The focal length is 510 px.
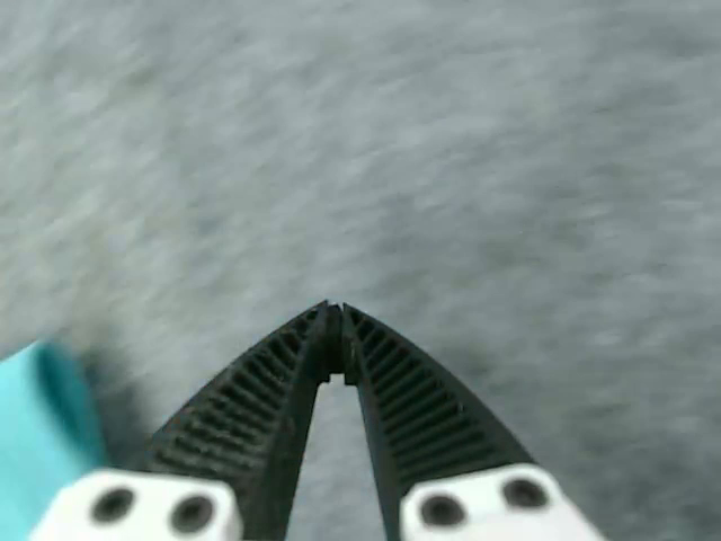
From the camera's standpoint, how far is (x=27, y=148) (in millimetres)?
176

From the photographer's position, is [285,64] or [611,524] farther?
[285,64]

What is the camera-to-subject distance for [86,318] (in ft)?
0.550

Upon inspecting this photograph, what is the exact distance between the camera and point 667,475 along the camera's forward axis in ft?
0.495

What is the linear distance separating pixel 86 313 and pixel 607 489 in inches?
6.71

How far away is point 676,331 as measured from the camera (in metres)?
0.156

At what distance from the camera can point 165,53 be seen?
6.95 inches

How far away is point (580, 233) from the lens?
0.162 metres

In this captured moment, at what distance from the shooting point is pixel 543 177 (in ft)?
0.541

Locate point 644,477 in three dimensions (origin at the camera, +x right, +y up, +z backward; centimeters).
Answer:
(8.6, -6.3, -15.1)

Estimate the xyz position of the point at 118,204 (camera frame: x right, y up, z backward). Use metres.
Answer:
(-0.078, 0.019, -0.171)

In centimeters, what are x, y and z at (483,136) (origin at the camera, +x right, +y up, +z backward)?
(4.2, 4.1, -16.8)

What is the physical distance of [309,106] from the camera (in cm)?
17.2

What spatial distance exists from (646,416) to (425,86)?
4.87 inches

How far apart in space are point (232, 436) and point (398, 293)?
8.3 centimetres

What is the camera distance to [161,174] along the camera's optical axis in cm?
17.2

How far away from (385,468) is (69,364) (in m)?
0.122

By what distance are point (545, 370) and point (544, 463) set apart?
27 mm

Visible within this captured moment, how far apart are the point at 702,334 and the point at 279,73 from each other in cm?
15.8
